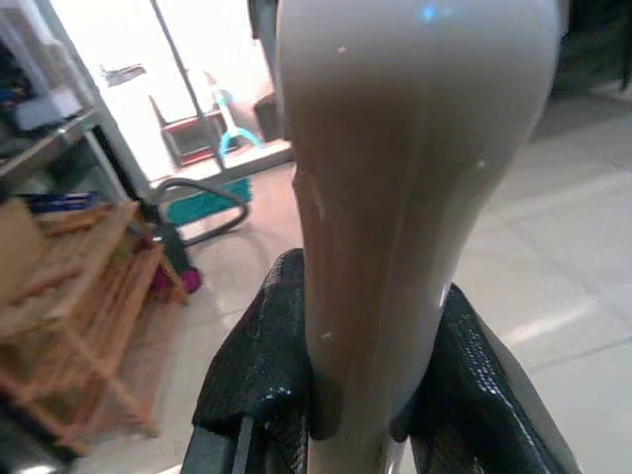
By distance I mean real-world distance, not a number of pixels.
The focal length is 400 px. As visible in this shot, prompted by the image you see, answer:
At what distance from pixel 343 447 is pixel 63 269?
114.2 cm

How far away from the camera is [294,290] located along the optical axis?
0.219 feet

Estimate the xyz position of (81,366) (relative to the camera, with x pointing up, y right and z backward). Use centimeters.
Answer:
(-31.4, -57.3, -97.1)

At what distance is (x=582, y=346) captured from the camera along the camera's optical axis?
3.146ft

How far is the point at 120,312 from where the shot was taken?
1117mm

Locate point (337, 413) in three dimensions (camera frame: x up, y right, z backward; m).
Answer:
(-0.028, 0.003, -0.064)

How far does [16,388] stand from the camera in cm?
92.2

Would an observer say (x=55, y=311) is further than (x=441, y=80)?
Yes

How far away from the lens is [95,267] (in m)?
0.984

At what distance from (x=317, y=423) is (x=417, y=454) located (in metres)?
0.019

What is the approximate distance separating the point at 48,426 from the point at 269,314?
119.6cm

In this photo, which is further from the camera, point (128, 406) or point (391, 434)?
point (128, 406)

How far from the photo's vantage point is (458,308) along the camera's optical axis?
2.68 inches

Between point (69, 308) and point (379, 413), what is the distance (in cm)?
98.5

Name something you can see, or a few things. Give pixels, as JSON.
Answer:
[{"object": "pale broom handle", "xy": [395, 197]}]

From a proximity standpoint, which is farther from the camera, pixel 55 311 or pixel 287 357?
pixel 55 311

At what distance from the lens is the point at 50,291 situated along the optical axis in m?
0.945

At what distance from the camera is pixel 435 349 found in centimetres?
6.4
